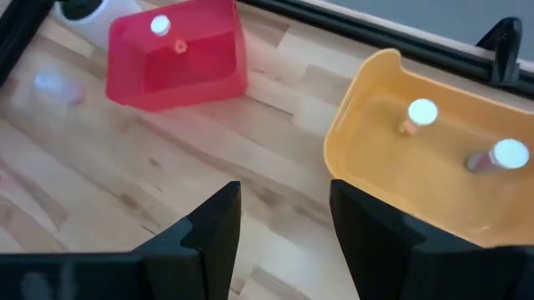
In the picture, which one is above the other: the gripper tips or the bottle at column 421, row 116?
the bottle at column 421, row 116

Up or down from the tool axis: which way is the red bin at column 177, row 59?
up

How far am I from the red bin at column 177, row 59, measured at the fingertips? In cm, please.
38.0

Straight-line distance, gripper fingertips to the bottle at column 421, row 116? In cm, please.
21.6

